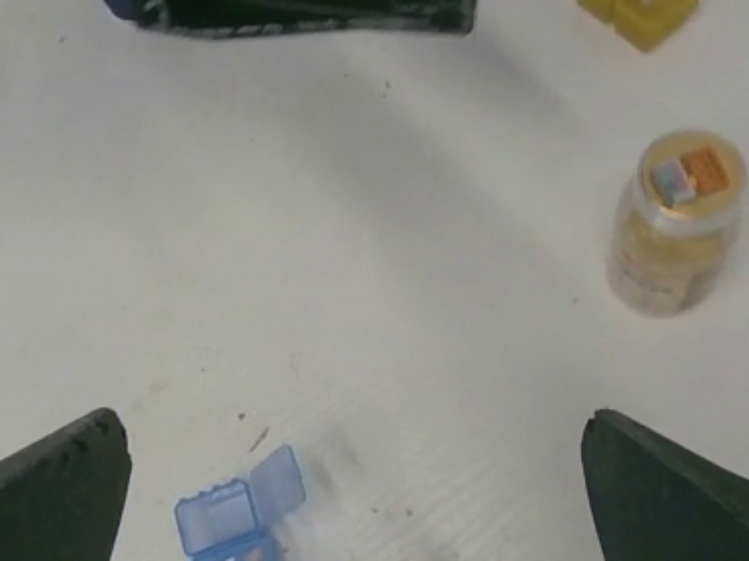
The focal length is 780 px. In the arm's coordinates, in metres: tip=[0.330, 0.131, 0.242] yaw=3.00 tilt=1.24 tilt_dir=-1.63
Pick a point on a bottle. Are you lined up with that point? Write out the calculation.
Bottle: pixel (678, 208)
Spot straight below the gripper: (478, 538)
Error right in the image ≈ 0.089 m
Error up in the image ≈ 0.111 m
Image right, in the arm's axes = (cos(yaw), sin(yaw)) = (cos(3.00), sin(3.00)) = (-0.990, 0.141)
Image up, in the arm's axes = (-sin(yaw), cos(yaw)) = (-0.141, -0.990)
Move = error right * image right + error up * image up = 0.089 * (-0.990, 0.141) + 0.111 * (-0.141, -0.990) = (-0.104, -0.097) m
Goal = tip + move = (0.330, 0.131) + (-0.104, -0.097) = (0.226, 0.034) m
Length of the move = sqrt((-0.104)^2 + (-0.097)^2) = 0.142 m
Lined up (within 0.02 m)? 0.142 >= 0.02, so no
